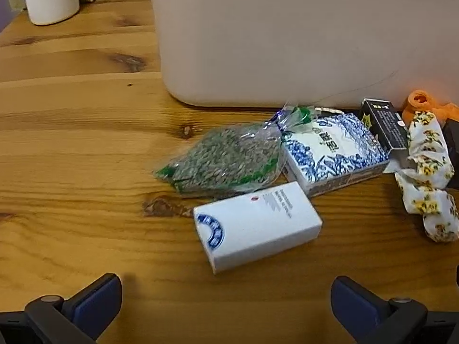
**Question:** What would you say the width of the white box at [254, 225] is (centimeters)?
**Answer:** 3.4 cm.

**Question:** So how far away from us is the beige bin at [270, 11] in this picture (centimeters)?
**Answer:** 18.0 cm.

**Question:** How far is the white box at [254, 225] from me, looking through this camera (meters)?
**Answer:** 0.178 m.

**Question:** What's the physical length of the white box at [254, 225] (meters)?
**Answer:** 0.062 m.

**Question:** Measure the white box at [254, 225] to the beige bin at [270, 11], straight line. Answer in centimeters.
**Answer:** 11.9 cm.

